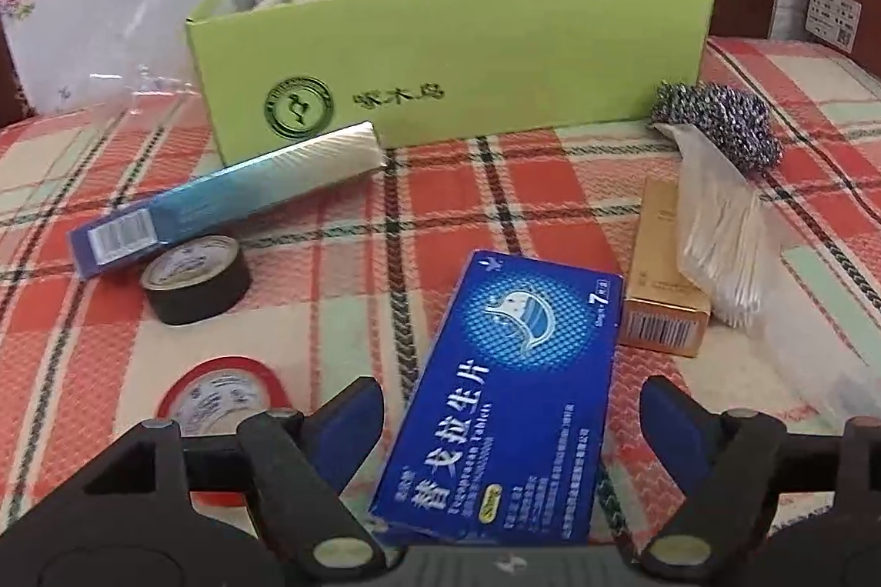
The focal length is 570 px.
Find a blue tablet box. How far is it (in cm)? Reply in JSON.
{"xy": [512, 404], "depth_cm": 15.6}
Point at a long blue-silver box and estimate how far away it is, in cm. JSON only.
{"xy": [227, 196], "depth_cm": 21.3}
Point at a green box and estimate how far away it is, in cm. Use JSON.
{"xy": [458, 65], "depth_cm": 27.4}
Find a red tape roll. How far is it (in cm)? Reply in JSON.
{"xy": [223, 392], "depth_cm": 16.5}
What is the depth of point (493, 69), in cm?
28.1
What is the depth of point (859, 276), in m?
0.234
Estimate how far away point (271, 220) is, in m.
0.249
